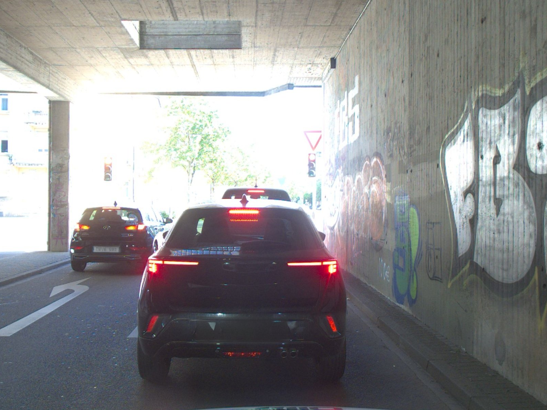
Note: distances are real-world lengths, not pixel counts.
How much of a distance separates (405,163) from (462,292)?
2.45 meters

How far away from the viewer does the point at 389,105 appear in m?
8.57

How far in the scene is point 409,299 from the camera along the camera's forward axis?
756 cm

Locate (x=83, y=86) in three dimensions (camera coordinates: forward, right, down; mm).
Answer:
(16171, -5596, -3321)

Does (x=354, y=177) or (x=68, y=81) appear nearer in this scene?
(x=354, y=177)

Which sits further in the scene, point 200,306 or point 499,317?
point 499,317

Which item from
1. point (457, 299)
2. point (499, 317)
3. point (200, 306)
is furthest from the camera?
point (457, 299)

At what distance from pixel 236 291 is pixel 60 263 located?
9.66m

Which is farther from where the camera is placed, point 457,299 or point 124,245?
point 124,245

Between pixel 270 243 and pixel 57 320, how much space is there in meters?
4.03

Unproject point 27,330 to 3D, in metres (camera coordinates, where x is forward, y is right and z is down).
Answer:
(6.57, -2.93, 1.42)

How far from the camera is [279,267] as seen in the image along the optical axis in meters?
4.18

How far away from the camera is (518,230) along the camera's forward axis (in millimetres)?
4550

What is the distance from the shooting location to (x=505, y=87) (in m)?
4.78

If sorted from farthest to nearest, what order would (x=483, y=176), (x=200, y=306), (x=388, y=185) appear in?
(x=388, y=185), (x=483, y=176), (x=200, y=306)

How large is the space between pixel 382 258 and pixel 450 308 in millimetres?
3023

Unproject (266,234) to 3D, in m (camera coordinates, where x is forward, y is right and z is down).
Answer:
(4.44, -0.06, 0.23)

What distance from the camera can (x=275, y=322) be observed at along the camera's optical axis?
414cm

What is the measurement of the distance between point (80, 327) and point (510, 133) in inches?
205

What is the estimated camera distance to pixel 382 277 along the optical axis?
909 centimetres

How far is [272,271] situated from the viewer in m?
4.29

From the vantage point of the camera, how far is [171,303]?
14.1 feet

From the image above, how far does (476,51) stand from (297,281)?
2.87m
